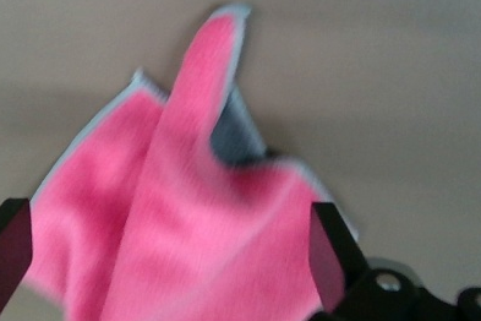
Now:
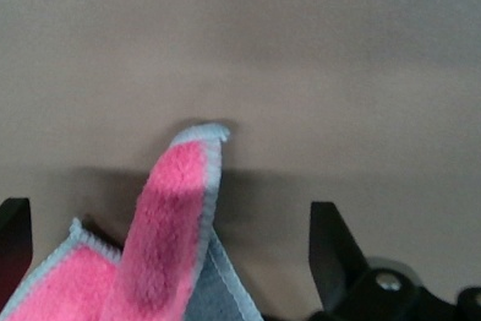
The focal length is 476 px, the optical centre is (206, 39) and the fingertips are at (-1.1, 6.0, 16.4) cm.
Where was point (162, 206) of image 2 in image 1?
[203, 55]
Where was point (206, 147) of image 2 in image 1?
[234, 19]
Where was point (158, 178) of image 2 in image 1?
[200, 40]
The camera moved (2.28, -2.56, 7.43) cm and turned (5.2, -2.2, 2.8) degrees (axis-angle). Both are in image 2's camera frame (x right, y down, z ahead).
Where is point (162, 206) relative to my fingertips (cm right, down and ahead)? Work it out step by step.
Match in image 1: (203, 55)
Lens distortion: small
With the camera's turn undone = (203, 55) rotated by (-5.2, 2.2, -2.8) degrees = (223, 98)
Disparity in y = 98 - 206 = -108 px
Pixels from centre = 98 - 39 = 59 px
Depth = (focal length × move down - pixels from centre × move ahead) / disparity = (476 × (-2.56) - 59 × 7.43) / (-108) = (-1218.56 - 438.37) / (-108) = -1656.93 / (-108) = 15.3 cm
Right of the camera = (x - centre x) × depth / focal length = (162 - 206) × 15.3 / 476 = -1.4 cm
Down from the camera = (y - centre y) × depth / focal length = (206 - 39) × 15.3 / 476 = 5.4 cm
Offset = (right, down, depth) - fingertips = (-1.4, 5.4, 15.3) - (-1.1, 6.0, 16.4) = (-0.3, -0.6, -1.1) cm
Would the fingertips close on that exact spot? yes
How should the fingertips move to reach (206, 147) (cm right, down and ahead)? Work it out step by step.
Match in image 1: (234, 19)
Lens distortion: small
With the camera's turn undone = (234, 19) rotated by (-5.2, 2.2, -2.8) degrees = (252, 60)
Disparity in y = 60 - 147 = -87 px
Pixels from centre = 60 - 39 = 21 px
Depth = (focal length × move down - pixels from centre × move ahead) / disparity = (476 × (-2.56) - 21 × 7.43) / (-87) = (-1218.56 - 156.03) / (-87) = -1374.59 / (-87) = 15.8 cm
Right of the camera = (x - centre x) × depth / focal length = (206 - 206) × 15.8 / 476 = 0.0 cm
Down from the camera = (y - centre y) × depth / focal length = (147 - 39) × 15.8 / 476 = 3.6 cm
Offset = (right, down, depth) - fingertips = (0.0, 3.6, 15.8) - (-1.1, 6.0, 16.4) = (1.1, -2.4, -0.6) cm
Would the fingertips close on that exact spot? no
